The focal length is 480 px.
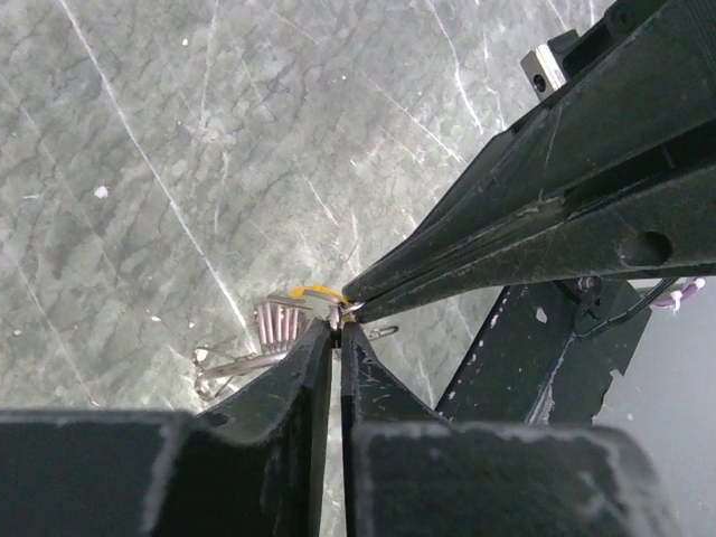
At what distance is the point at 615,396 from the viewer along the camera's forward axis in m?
0.36

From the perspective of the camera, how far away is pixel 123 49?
253 mm

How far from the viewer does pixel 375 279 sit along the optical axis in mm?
136

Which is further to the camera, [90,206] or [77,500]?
[90,206]

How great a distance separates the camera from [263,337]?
0.26m

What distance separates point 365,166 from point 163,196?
0.12 m

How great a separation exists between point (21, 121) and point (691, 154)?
0.879 ft

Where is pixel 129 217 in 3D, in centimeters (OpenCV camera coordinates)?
(-11.5, -2.6, 24.3)

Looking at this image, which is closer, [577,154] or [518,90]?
[577,154]

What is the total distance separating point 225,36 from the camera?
10.95 inches

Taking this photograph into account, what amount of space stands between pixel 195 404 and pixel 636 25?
23.3cm

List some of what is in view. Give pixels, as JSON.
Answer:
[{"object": "yellow tag", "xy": [314, 293]}]

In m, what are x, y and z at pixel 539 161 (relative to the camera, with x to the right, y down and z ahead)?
(0.040, -0.023, 0.105)

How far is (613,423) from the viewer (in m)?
0.36

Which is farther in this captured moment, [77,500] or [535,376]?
[535,376]

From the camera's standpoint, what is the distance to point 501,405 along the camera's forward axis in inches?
12.54

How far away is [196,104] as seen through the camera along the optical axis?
0.871 feet
